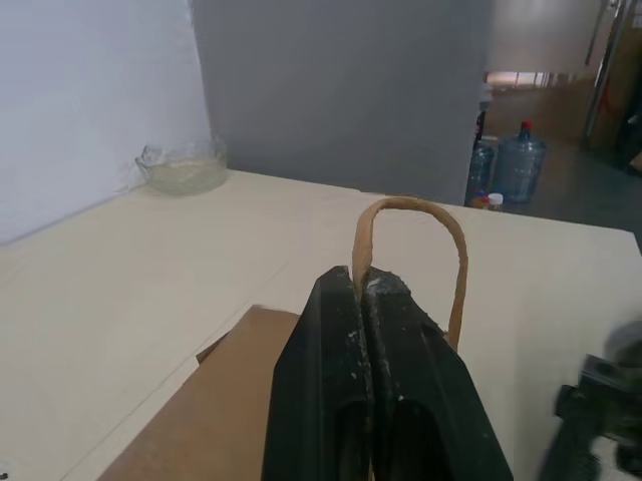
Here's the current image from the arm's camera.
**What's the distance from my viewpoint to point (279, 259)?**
49 centimetres or so.

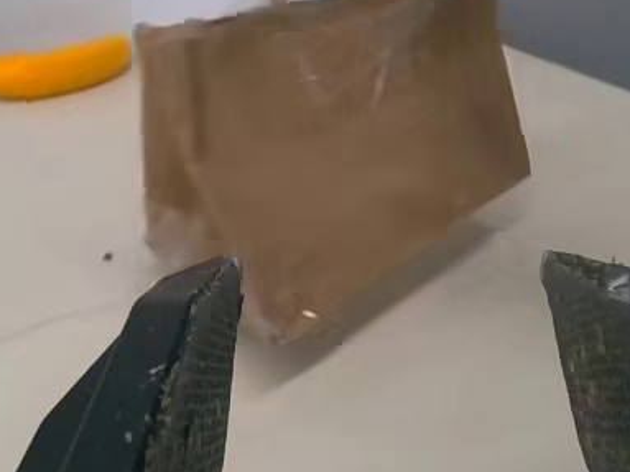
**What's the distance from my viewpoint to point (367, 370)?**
29 centimetres or so.

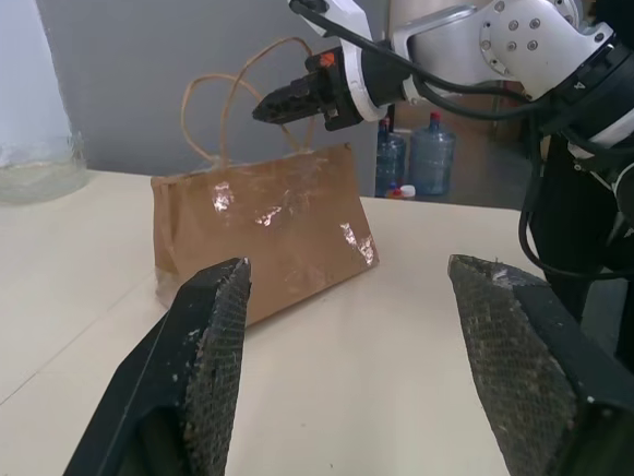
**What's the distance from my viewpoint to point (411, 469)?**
25 centimetres or so.

